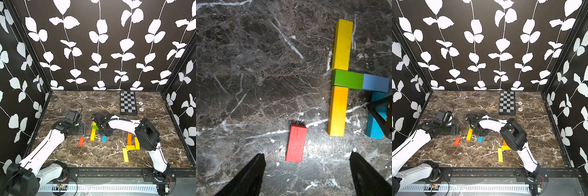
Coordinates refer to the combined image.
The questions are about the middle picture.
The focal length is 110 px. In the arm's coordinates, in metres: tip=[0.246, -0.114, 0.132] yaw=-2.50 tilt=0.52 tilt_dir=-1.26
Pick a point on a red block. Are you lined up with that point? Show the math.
Red block: pixel (296, 143)
Spot straight below the gripper: (295, 126)
Offset right in the image ≈ 0.001 m
Offset up in the image ≈ -0.030 m
Image right, in the arm's axes = (cos(yaw), sin(yaw)) = (cos(-2.50), sin(-2.50)) = (-0.801, -0.598)
Image up, in the arm's axes = (-sin(yaw), cos(yaw)) = (0.598, -0.801)
Move = offset right × image right + offset up × image up = 0.001 × (-0.801, -0.598) + (-0.030) × (0.598, -0.801) = (-0.019, 0.023) m
Target = tip + move = (0.246, -0.114) + (-0.019, 0.023) = (0.227, -0.091) m
Length of the move = √((-0.019)² + 0.023²) = 0.030 m
Lined up (within 0.02 m)? 0.030 ≥ 0.02, so no
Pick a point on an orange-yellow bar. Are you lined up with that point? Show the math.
Orange-yellow bar: pixel (337, 111)
Spot straight below the gripper: (295, 126)
Offset right in the image ≈ 0.081 m
Offset up in the image ≈ 0.023 m
Image right, in the arm's axes = (cos(yaw), sin(yaw)) = (cos(-2.50), sin(-2.50)) = (-0.801, -0.598)
Image up, in the arm's axes = (-sin(yaw), cos(yaw)) = (0.598, -0.801)
Move = offset right × image right + offset up × image up = 0.081 × (-0.801, -0.598) + 0.023 × (0.598, -0.801) = (-0.051, -0.067) m
Target = tip + move = (0.246, -0.114) + (-0.051, -0.067) = (0.195, -0.181) m
Length of the move = √((-0.051)² + (-0.067)²) = 0.084 m
Lined up (within 0.02 m)? 0.084 ≥ 0.02, so no
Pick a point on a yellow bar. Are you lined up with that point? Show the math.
Yellow bar: pixel (342, 43)
Spot straight below the gripper: (295, 126)
Offset right in the image ≈ 0.092 m
Offset up in the image ≈ 0.145 m
Image right, in the arm's axes = (cos(yaw), sin(yaw)) = (cos(-2.50), sin(-2.50)) = (-0.801, -0.598)
Image up, in the arm's axes = (-sin(yaw), cos(yaw)) = (0.598, -0.801)
Move = offset right × image right + offset up × image up = 0.092 × (-0.801, -0.598) + 0.145 × (0.598, -0.801) = (0.013, -0.171) m
Target = tip + move = (0.246, -0.114) + (0.013, -0.171) = (0.259, -0.285) m
Length of the move = √(0.013² + (-0.171)²) = 0.171 m
Lined up (within 0.02 m)? 0.171 ≥ 0.02, so no
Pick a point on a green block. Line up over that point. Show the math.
Green block: pixel (346, 79)
Spot straight below the gripper: (295, 126)
Offset right in the image ≈ 0.100 m
Offset up in the image ≈ 0.082 m
Image right, in the arm's axes = (cos(yaw), sin(yaw)) = (cos(-2.50), sin(-2.50)) = (-0.801, -0.598)
Image up, in the arm's axes = (-sin(yaw), cos(yaw)) = (0.598, -0.801)
Move = offset right × image right + offset up × image up = 0.100 × (-0.801, -0.598) + 0.082 × (0.598, -0.801) = (-0.031, -0.125) m
Target = tip + move = (0.246, -0.114) + (-0.031, -0.125) = (0.215, -0.239) m
Length of the move = √((-0.031)² + (-0.125)²) = 0.129 m
Already lined up (within 0.02 m)? 0.129 ≥ 0.02, so no
